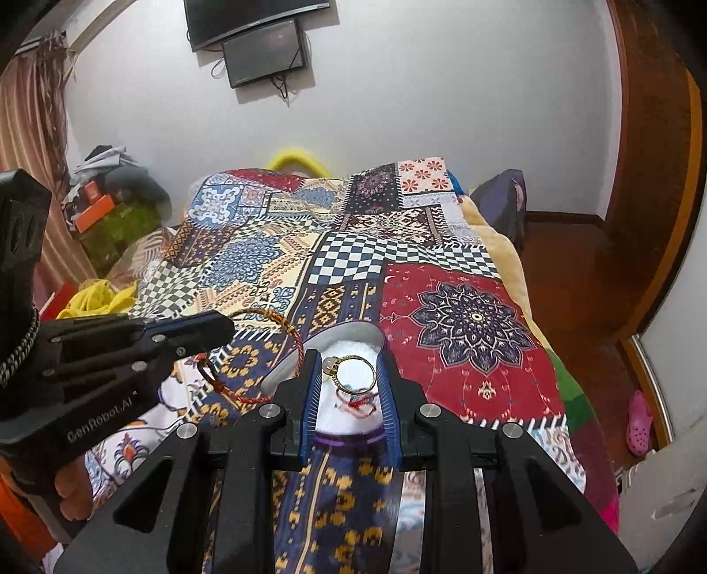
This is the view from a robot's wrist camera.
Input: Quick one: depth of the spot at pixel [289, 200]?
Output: 58.7cm
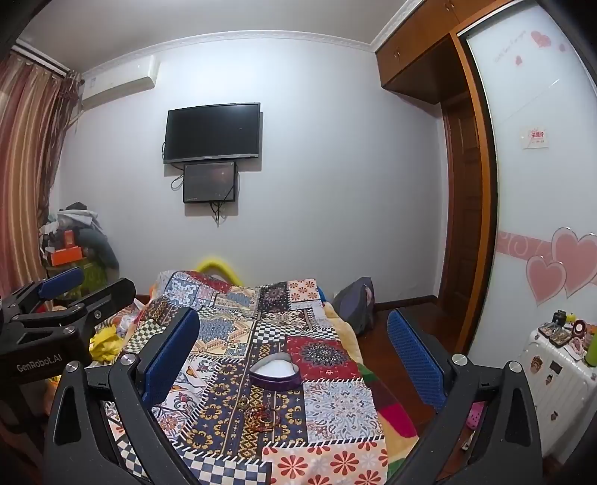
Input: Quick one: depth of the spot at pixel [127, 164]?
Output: 144.8cm
